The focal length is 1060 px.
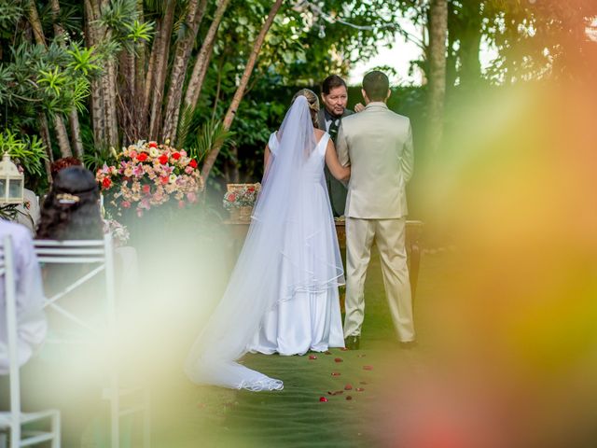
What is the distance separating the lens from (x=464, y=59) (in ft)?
58.1

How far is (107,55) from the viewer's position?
7.40m

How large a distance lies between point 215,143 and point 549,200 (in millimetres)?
7045

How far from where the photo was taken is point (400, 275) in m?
7.65

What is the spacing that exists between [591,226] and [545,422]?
9.85 m

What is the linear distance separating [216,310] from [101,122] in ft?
11.7

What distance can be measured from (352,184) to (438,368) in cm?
147

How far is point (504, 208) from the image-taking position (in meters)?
17.6

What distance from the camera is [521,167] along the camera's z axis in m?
16.8

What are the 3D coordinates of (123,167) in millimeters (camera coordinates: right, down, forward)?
(-1314, -424, 7980)

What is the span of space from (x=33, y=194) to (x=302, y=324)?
2.11 metres

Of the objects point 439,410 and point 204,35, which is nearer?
point 439,410

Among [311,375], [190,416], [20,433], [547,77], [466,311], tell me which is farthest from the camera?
[547,77]

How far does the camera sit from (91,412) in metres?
4.37

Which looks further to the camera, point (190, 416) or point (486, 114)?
point (486, 114)

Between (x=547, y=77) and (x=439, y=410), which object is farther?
(x=547, y=77)

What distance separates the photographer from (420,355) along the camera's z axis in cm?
755

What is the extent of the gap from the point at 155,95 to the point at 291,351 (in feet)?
13.3

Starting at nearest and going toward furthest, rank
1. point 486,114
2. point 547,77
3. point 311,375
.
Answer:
point 311,375 < point 547,77 < point 486,114

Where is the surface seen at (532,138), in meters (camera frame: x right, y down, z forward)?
(3.59, -1.31, 16.33)

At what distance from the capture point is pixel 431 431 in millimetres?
5379

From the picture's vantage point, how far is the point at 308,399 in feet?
20.2

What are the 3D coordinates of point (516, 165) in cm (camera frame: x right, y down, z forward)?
(346, -93, 1689)
